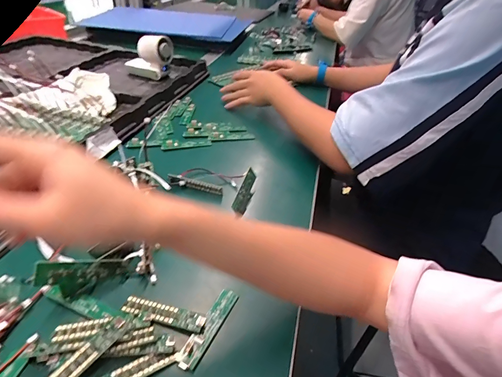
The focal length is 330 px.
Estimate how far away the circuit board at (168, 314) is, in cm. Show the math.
Endpoints: (124, 303), (204, 325)
Physical span ≈ 7.9 cm
Span in the image = √((204 - 124)² + (325 - 303)²) = 83 px
Distance = focal length × physical span / span in the image = 330 × 7.9 / 83 = 31.4 cm
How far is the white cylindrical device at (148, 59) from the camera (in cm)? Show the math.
Endpoints: (125, 62), (170, 61)
Physical span ≈ 11.0 cm
Span in the image = √((170 - 125)² + (62 - 61)²) = 45 px
Distance = focal length × physical span / span in the image = 330 × 11.0 / 45 = 80.7 cm
